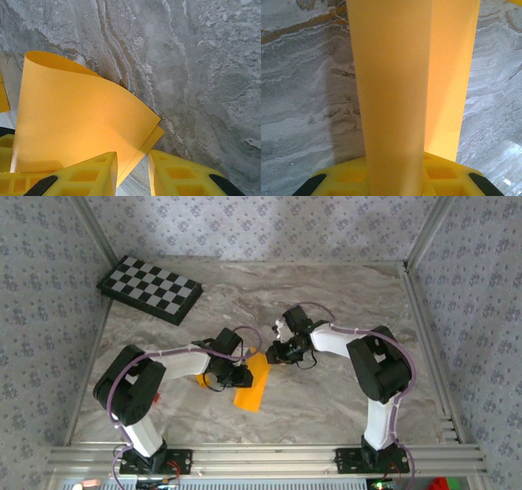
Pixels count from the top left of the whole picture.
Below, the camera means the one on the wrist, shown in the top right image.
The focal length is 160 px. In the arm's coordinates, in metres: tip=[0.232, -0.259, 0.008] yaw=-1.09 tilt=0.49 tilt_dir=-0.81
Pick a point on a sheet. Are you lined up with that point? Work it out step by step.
Sheet: at (391, 81)
Going straight down, the gripper lands at: (395, 158)
Gap right in the picture ≈ -0.017 m
Gap up in the picture ≈ 0.053 m
Picture right, in the arm's axes = (cos(yaw), sin(yaw)) = (cos(-1.09), sin(-1.09)) = (0.462, -0.887)
Picture up, in the arm's axes = (-sin(yaw), cos(yaw)) = (0.887, 0.462)
Move = gap right × picture right + gap up × picture up = -0.017 × (0.462, -0.887) + 0.053 × (0.887, 0.462) = (0.039, 0.040) m
New position = tip + move = (0.232, -0.259) + (0.039, 0.040) = (0.271, -0.219) m
Distance to move = √(0.039² + 0.040²) = 0.056 m
Lined up (within 0.02 m)? 0.056 ≥ 0.02, so no
